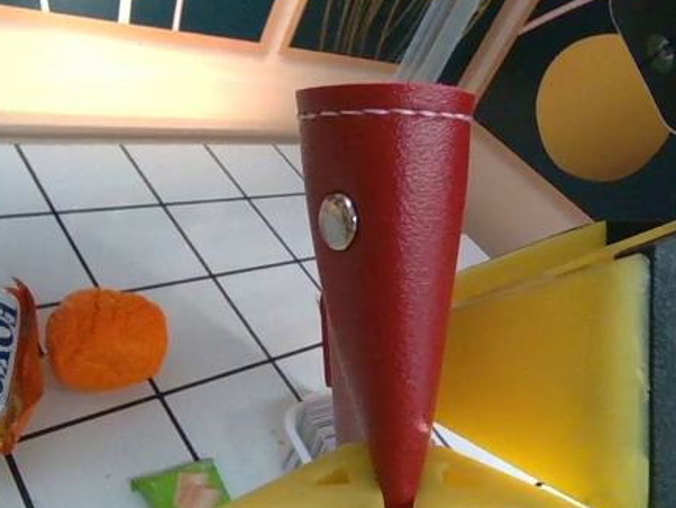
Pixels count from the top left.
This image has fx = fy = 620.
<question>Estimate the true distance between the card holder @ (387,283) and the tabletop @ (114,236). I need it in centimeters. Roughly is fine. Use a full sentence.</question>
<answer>The 3D distance between the card holder @ (387,283) and the tabletop @ (114,236) comes to 51 centimeters.</answer>
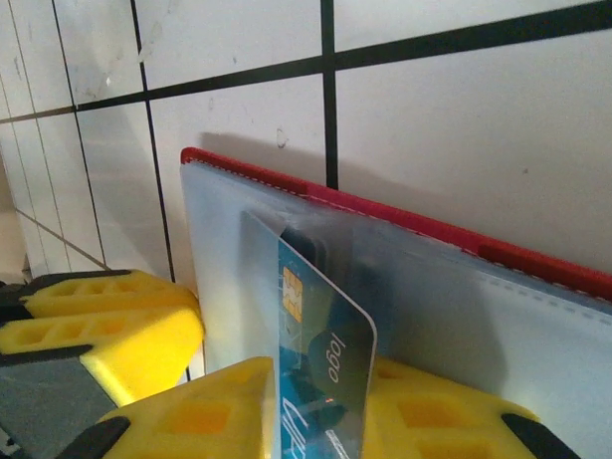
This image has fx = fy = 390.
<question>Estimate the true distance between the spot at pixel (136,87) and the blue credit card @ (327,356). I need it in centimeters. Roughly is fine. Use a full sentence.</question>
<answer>The 3D distance between the spot at pixel (136,87) and the blue credit card @ (327,356) comes to 14 centimeters.</answer>
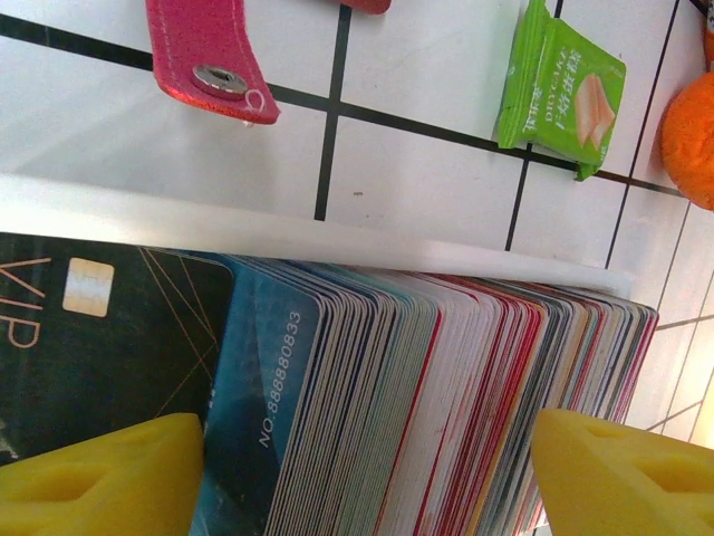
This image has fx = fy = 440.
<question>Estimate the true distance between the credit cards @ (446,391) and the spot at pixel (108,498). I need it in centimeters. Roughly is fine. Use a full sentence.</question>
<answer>The 3D distance between the credit cards @ (446,391) and the spot at pixel (108,498) comes to 7 centimeters.</answer>
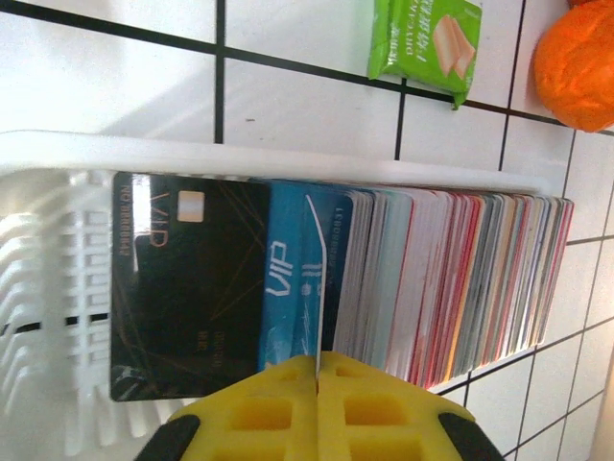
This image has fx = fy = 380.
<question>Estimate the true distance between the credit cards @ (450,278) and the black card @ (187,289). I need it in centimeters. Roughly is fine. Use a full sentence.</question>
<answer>The 3D distance between the credit cards @ (450,278) and the black card @ (187,289) comes to 10 centimeters.</answer>
